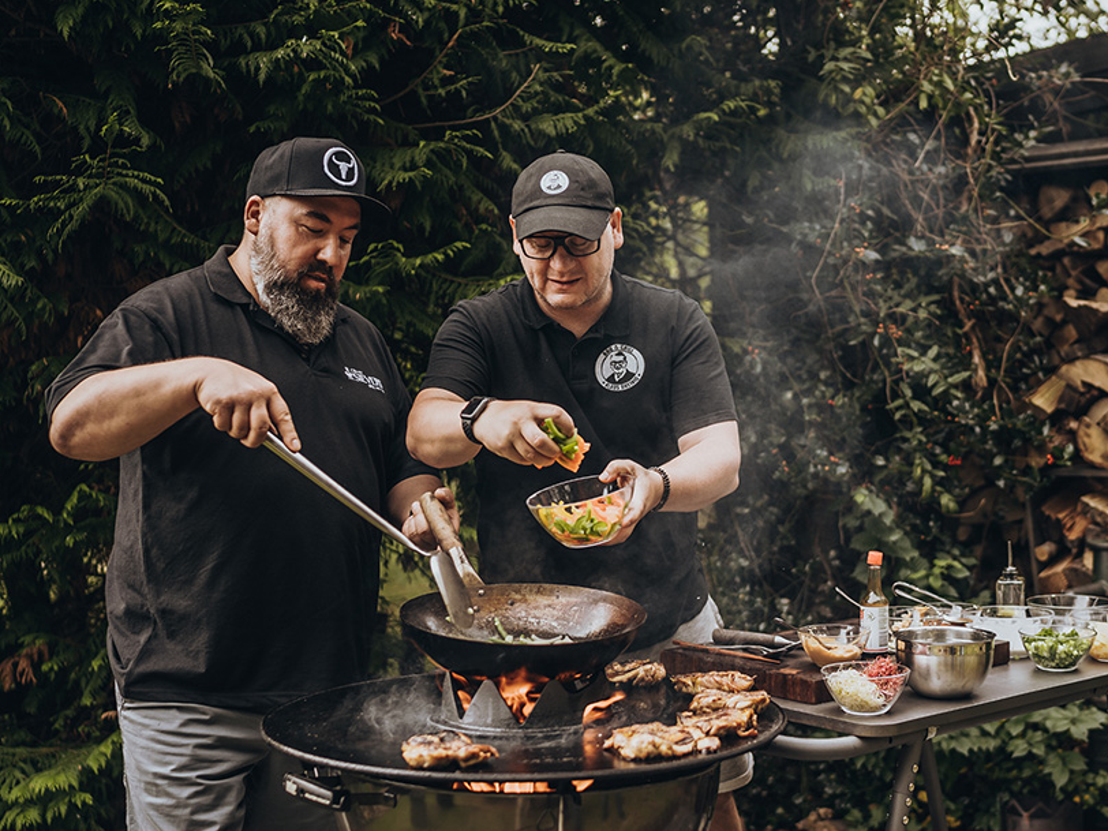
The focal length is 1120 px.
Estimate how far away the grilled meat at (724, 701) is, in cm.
229.3
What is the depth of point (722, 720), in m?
2.137
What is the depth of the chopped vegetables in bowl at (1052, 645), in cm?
288.7
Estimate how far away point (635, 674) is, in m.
2.564
